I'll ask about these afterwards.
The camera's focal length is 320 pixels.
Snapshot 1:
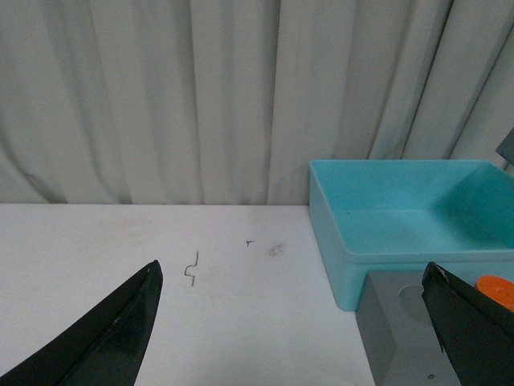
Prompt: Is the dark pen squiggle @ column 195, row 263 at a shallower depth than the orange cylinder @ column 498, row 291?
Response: No

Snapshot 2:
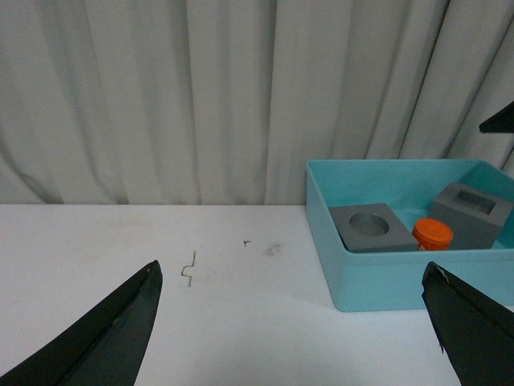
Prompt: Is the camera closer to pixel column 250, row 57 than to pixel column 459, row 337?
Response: No

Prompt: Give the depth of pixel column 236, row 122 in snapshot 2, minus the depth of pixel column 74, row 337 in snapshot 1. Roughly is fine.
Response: 43 cm

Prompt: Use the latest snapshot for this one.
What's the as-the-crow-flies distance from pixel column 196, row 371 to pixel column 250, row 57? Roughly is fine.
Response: 39 cm

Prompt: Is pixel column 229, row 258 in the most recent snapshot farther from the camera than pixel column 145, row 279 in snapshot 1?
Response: Yes

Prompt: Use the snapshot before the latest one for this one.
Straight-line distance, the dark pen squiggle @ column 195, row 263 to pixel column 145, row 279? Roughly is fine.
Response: 39 cm

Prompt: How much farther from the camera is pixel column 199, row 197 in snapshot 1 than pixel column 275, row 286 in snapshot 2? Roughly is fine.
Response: 16 cm

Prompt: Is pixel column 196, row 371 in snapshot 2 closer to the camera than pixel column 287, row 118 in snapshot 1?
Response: Yes

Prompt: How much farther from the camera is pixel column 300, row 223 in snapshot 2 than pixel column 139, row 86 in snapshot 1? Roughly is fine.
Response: 10 cm

